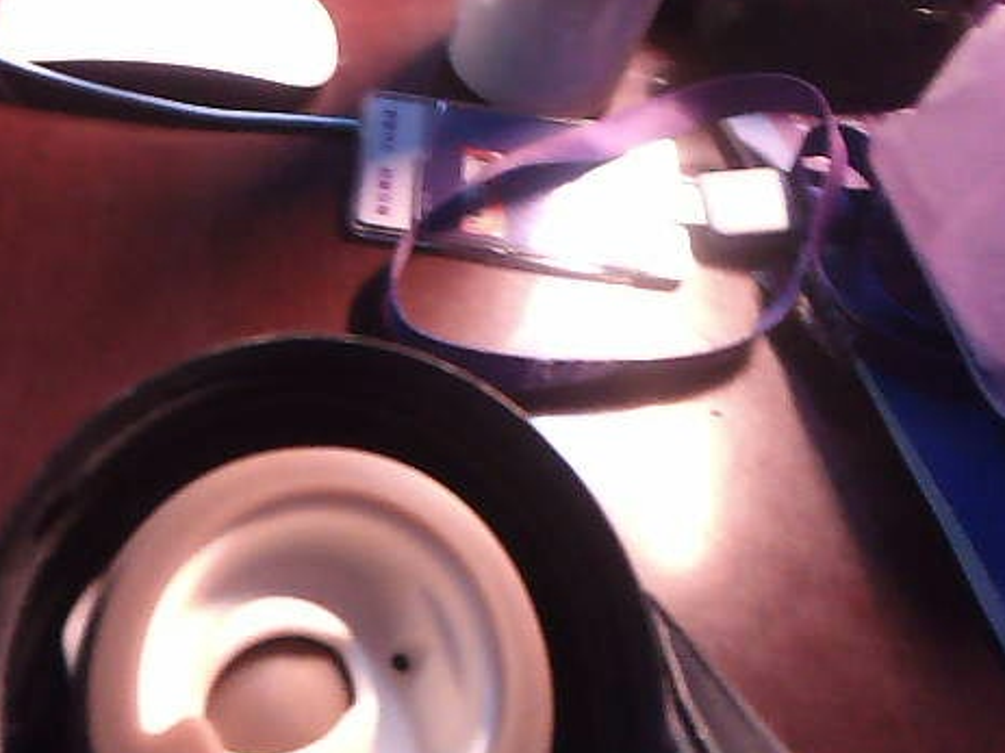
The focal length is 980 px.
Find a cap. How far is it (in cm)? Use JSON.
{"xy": [300, 586], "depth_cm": 9.4}
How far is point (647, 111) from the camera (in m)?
0.33
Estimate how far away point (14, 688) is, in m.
0.08
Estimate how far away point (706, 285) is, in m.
0.30
